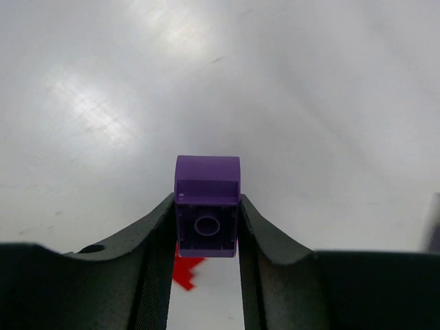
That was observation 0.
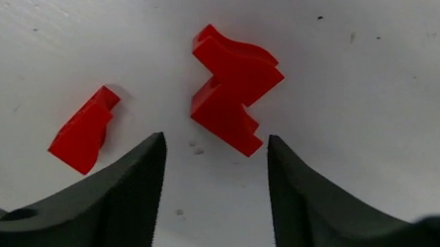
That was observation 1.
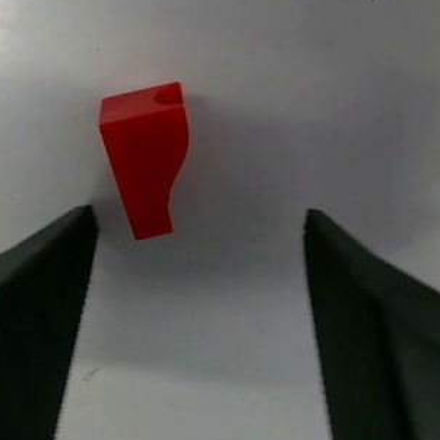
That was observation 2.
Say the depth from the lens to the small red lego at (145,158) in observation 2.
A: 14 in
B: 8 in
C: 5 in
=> C
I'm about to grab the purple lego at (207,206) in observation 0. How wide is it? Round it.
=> 1 in
